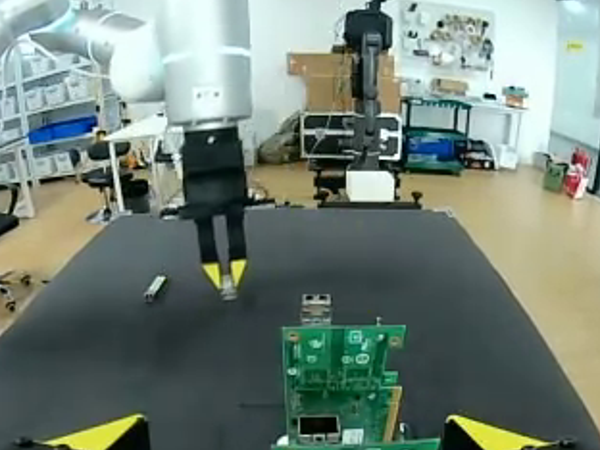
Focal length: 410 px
Please tell me the depth of the point at <574, 166> as seen from the camera. -> About 11.0 feet
How far is it from the point at <52, 87> over to the point at <299, 193>? -> About 9.7 feet
Can you tell how far the point at <377, 197> is from the camera? -> About 8.3 feet
Range to the point at <424, 168>? -> About 12.3 feet
Compare the point at <35, 74> with the point at <299, 193>: which one is closer to the camera? -> The point at <299, 193>
How far is the point at <424, 168> away from the point at <574, 166>? -> About 5.1 feet
Check whether the distance from the camera to the point at <531, 245> is below 4.9 feet. (Y/N) -> N
